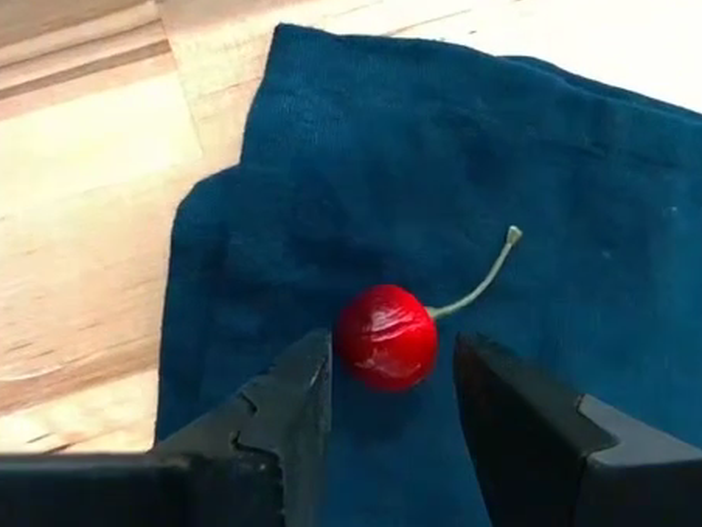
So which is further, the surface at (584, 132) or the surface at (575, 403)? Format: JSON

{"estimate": "surface at (584, 132)"}

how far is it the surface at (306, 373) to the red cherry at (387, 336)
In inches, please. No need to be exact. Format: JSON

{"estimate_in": 1}

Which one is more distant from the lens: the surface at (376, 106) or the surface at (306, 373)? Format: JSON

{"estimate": "surface at (376, 106)"}

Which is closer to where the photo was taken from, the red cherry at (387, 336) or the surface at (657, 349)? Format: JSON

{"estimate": "red cherry at (387, 336)"}

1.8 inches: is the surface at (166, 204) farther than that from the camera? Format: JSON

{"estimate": true}

